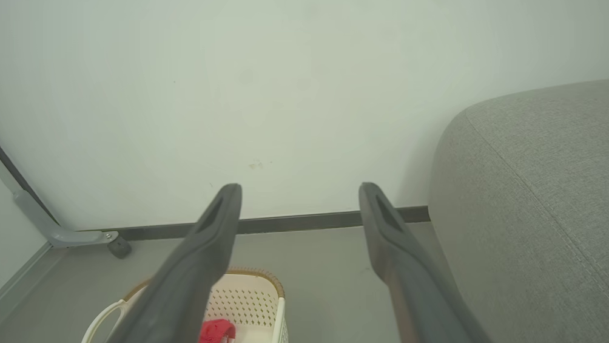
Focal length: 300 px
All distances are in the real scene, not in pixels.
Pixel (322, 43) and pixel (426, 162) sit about 32.3 cm from each other.
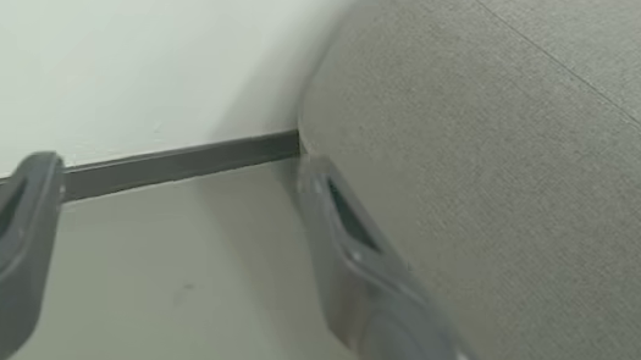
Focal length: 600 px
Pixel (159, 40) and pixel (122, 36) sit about 3.8 cm from each other.
